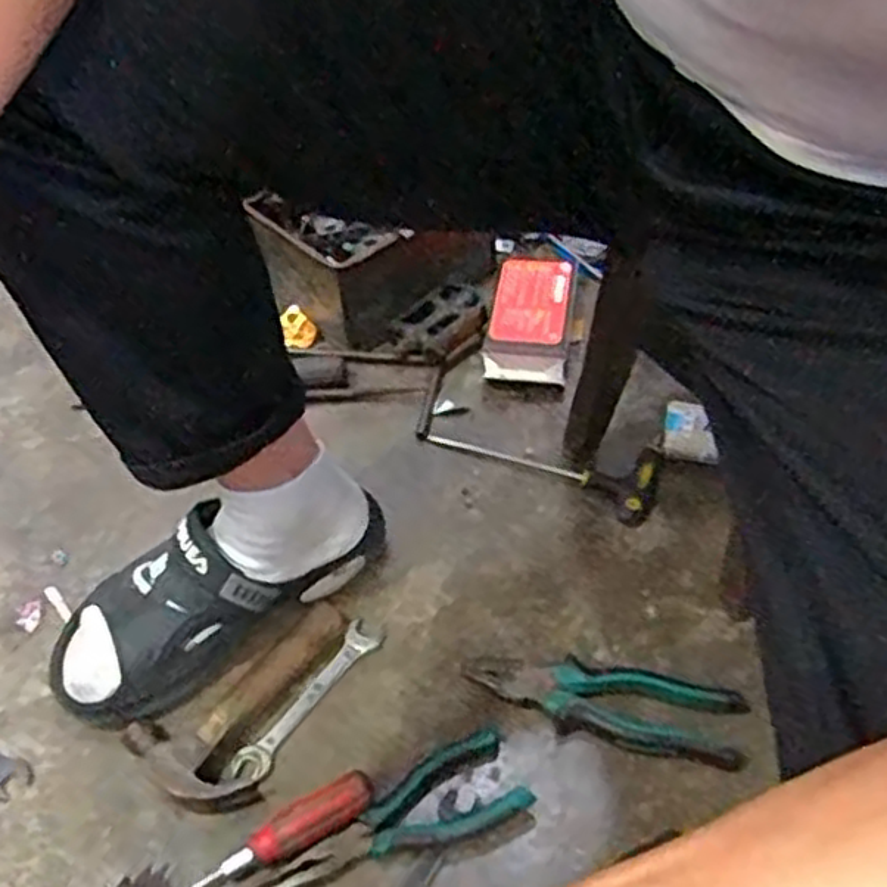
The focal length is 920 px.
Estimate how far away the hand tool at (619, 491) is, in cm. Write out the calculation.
Opposite edges: (422, 404), (656, 497)
Actual span across the view ~ 22.6 cm
Span in the image = sqrt((656 - 422)**2 + (497 - 404)**2) = 252 px
Depth = focal length * actual span / span in the image = 920 * 22.6 / 252 = 82.5 cm
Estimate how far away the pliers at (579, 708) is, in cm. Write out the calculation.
Opposite edges: (478, 685), (735, 748)
Actual span across the view ~ 19.0 cm
Span in the image = sqrt((735 - 478)**2 + (748 - 685)**2) = 265 px
Depth = focal length * actual span / span in the image = 920 * 19.0 / 265 = 66.0 cm
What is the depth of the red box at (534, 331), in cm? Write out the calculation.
Opposite edges: (534, 258), (522, 383)
Actual span across the view ~ 12.6 cm
Span in the image = sqrt((534 - 522)**2 + (383 - 258)**2) = 126 px
Depth = focal length * actual span / span in the image = 920 * 12.6 / 126 = 92.0 cm
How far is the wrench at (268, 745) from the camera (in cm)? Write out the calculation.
Opposite edges: (372, 626), (237, 781)
Actual span across the view ~ 15.4 cm
Span in the image = sqrt((372 - 237)**2 + (781 - 626)**2) = 206 px
Depth = focal length * actual span / span in the image = 920 * 15.4 / 206 = 68.8 cm
